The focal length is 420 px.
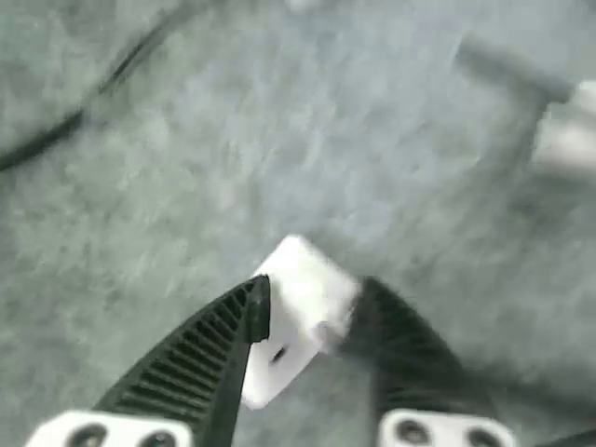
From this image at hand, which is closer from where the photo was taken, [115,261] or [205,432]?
[205,432]

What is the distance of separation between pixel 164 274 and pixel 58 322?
39mm

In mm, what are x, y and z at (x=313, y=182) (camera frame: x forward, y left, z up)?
(147, -2, 14)

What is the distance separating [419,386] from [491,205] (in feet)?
0.29

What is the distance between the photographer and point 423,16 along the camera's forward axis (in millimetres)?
151

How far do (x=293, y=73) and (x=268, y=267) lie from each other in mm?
69

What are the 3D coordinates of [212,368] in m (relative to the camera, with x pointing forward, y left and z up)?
(0.091, 0.020, -0.031)

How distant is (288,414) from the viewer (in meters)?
0.15

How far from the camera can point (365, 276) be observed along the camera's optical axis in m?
0.15

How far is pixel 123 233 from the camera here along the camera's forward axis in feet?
0.47

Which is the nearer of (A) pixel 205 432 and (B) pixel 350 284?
(A) pixel 205 432

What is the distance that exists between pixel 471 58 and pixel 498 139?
0.03 meters

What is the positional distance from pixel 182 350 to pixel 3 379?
0.09 meters

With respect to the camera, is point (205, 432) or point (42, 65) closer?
point (205, 432)

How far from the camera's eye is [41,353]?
0.14 m

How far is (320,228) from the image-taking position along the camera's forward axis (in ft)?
0.48

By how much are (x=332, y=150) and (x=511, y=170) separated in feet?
0.21

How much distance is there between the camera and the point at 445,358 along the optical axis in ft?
0.30

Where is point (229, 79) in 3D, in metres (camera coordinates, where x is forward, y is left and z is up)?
(0.146, 0.027, 0.050)

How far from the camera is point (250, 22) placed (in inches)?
5.80

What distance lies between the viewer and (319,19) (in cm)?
14.9
